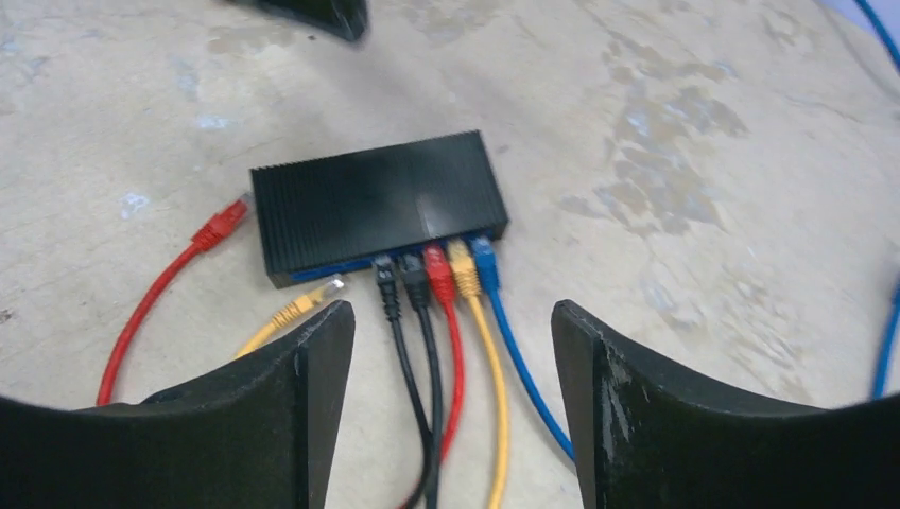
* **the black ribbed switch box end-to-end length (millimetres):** 137
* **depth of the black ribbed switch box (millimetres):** 262
